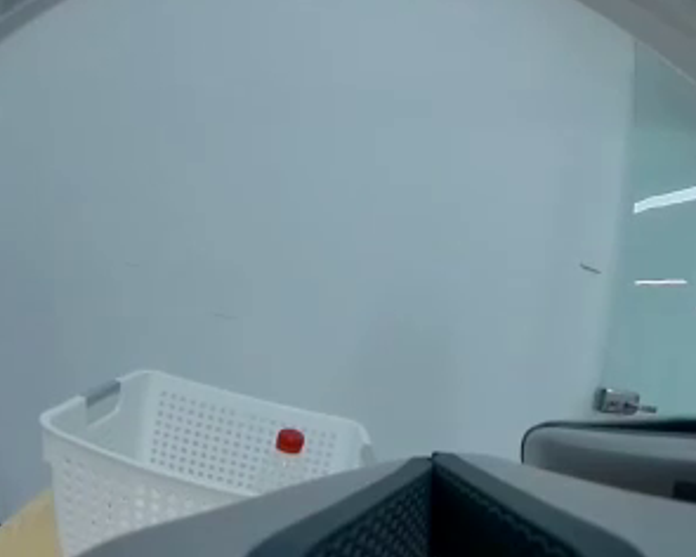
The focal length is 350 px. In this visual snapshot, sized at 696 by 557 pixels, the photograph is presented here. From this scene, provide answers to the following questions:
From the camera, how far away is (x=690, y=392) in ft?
2.963

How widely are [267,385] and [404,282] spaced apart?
17.89 inches

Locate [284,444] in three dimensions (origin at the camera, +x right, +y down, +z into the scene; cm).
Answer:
(-8.0, 19.4, 40.5)

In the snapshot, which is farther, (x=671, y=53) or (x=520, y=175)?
(x=671, y=53)

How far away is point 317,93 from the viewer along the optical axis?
3.184 ft

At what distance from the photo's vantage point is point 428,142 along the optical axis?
3.217ft

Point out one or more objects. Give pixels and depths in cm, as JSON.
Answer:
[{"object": "basket", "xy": [187, 466], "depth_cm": 52.5}, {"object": "red cap", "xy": [291, 440], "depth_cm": 40.8}]

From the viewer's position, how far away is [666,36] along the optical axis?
3.745 feet

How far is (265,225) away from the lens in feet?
3.107

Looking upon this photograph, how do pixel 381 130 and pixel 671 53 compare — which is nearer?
pixel 381 130

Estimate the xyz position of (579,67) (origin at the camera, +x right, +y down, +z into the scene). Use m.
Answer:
(0.826, -0.812, 1.029)

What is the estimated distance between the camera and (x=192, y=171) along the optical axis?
944 millimetres

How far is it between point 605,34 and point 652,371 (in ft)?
4.527

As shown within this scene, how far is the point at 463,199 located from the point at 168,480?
37.00 inches

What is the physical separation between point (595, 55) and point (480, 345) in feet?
4.039

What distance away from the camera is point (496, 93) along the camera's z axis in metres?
1.002

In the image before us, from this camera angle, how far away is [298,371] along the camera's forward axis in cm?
93.1

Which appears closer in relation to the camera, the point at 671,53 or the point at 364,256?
the point at 364,256
